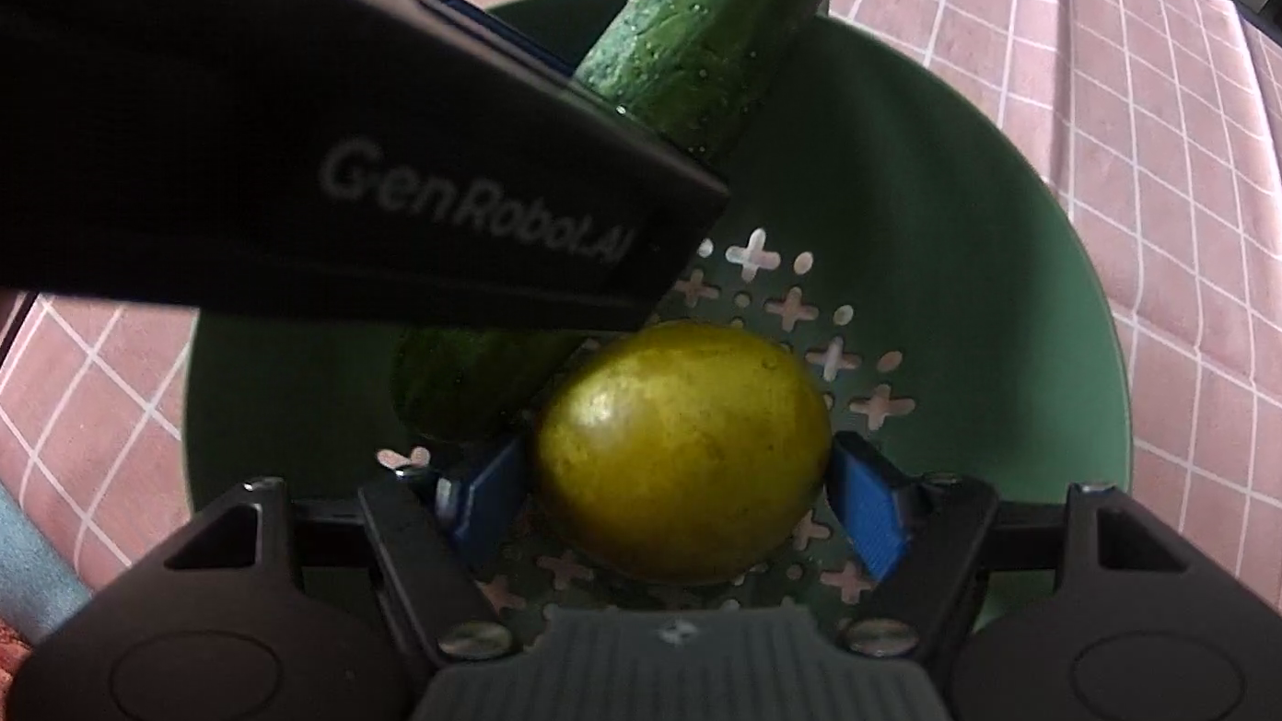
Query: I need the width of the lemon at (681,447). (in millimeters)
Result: 54 mm
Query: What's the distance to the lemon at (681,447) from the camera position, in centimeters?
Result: 11.1 cm
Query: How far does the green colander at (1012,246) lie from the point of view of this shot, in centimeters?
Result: 16.1 cm
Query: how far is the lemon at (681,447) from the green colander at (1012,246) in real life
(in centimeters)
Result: 10.4 cm
